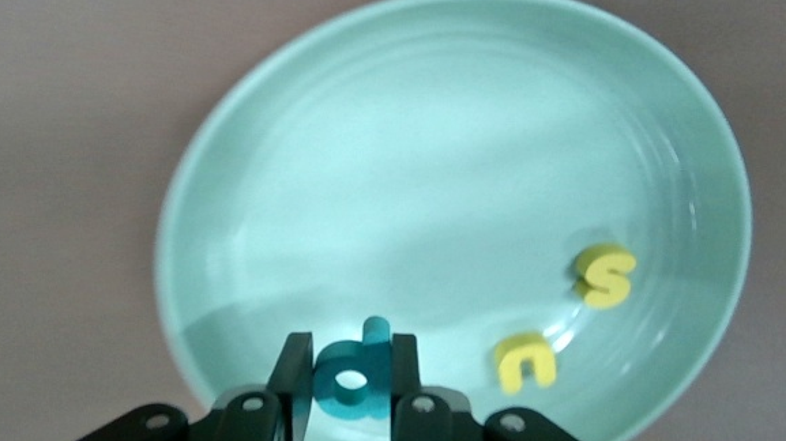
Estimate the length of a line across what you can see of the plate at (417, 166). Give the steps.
Physical span ≈ 18.8 cm
Edges: (174, 174), (749, 243)
Apparent span = √((749 - 174)² + (243 - 174)²) = 579 px
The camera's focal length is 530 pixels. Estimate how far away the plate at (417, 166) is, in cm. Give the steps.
Distance = focal length · physical span / apparent span = 530 · 18.8 / 579 = 17.2 cm
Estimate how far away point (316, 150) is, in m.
0.178
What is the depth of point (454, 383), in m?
0.219
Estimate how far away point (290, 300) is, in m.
0.198
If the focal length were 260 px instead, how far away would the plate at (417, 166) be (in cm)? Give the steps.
Distance = focal length · physical span / apparent span = 260 · 18.8 / 579 = 8.4 cm
